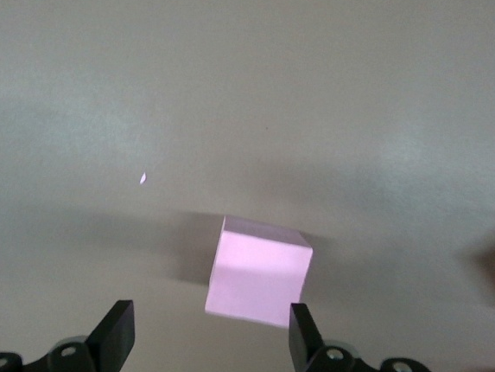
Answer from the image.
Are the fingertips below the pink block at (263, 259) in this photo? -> Yes.
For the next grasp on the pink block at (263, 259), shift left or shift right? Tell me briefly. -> For the pink block at (263, 259), it's right.
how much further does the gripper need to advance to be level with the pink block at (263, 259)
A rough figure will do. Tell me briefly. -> Estimated 0.06 m.
